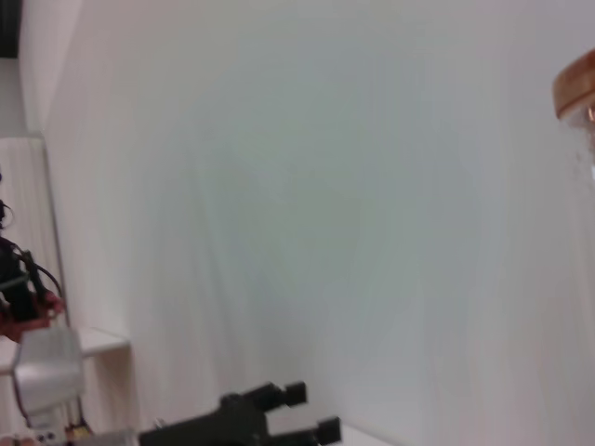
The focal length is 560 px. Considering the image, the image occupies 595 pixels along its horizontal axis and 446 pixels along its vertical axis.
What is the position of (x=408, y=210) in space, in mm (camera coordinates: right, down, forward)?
(110, -15, 589)

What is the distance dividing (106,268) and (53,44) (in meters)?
0.945

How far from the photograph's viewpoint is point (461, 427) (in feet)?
1.818

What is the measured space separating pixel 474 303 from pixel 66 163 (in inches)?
72.99

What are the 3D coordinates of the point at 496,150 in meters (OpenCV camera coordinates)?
(0.169, -0.066, 0.496)

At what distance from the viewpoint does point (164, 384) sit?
4.294 ft

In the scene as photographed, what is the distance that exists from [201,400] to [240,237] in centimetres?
39.7

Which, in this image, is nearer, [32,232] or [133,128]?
[133,128]

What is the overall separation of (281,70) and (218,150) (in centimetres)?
24.0

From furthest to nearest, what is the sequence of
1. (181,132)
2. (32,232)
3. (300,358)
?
(32,232), (181,132), (300,358)

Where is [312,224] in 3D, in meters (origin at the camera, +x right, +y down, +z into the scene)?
(0.012, -0.001, 0.737)

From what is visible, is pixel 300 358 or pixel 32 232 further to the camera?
pixel 32 232

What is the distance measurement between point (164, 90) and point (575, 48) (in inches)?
34.88

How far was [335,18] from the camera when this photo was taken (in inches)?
26.10

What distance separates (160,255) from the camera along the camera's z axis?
1261mm

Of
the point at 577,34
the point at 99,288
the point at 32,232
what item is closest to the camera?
the point at 577,34

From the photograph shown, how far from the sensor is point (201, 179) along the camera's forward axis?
1032 millimetres

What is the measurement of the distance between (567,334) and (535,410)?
0.077 metres

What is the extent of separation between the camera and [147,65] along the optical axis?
4.019 ft

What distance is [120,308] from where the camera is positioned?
1.592 metres

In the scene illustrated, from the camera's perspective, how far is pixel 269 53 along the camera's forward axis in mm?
795

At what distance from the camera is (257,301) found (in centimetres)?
88.7

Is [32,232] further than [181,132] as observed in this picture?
Yes
